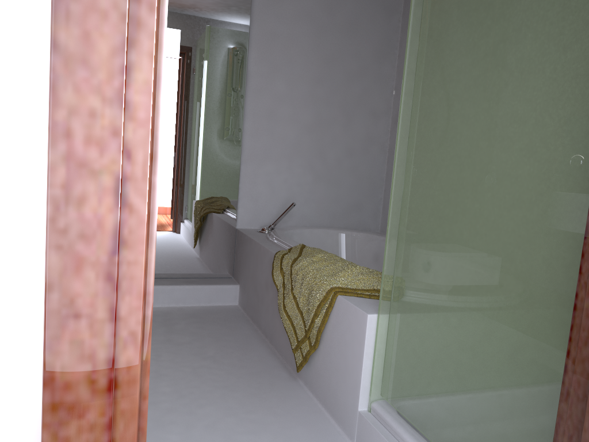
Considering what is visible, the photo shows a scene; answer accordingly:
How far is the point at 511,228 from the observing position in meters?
1.15

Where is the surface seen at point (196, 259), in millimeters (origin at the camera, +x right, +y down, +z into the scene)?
(-613, 239, 3189)

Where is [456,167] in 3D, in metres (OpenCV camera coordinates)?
(0.42, -0.14, 1.34)

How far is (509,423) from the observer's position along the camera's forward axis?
113 cm

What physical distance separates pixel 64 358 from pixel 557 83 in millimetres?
1037

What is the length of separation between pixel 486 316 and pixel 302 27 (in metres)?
2.52

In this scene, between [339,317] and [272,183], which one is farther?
[272,183]

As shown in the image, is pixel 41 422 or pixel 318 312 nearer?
pixel 41 422

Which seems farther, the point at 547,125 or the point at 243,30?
the point at 243,30

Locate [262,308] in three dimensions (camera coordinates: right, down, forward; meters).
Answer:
(-0.17, 0.46, 2.69)

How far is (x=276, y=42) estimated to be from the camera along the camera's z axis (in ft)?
10.5

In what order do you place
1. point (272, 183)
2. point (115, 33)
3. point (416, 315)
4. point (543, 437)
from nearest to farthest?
point (115, 33)
point (543, 437)
point (416, 315)
point (272, 183)

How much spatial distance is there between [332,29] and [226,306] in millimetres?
1890

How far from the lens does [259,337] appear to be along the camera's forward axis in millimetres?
2622

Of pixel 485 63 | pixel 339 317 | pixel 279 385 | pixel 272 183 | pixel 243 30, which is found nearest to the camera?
pixel 485 63

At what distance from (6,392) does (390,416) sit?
51.3 inches

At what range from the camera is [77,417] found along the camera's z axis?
1.47 feet

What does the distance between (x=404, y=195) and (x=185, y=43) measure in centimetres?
197

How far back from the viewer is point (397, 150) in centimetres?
155

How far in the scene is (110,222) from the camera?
0.44 m

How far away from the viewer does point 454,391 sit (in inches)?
51.7

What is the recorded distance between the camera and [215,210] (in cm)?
319

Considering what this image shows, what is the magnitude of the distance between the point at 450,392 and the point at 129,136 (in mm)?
1170
